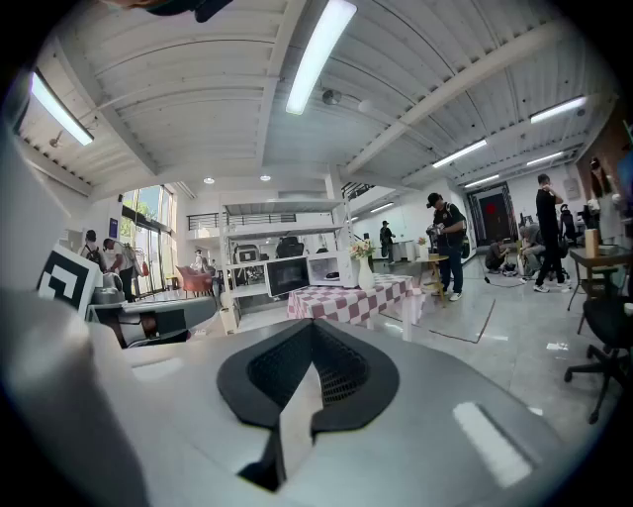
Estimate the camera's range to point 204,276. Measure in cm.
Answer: 293.6 cm
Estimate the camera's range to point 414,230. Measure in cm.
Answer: 431.4 cm
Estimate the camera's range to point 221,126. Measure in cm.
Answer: 153.9 cm
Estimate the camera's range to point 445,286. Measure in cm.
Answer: 204.8 cm
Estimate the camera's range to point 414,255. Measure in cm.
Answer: 443.3 cm
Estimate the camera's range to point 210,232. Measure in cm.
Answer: 548.0 cm
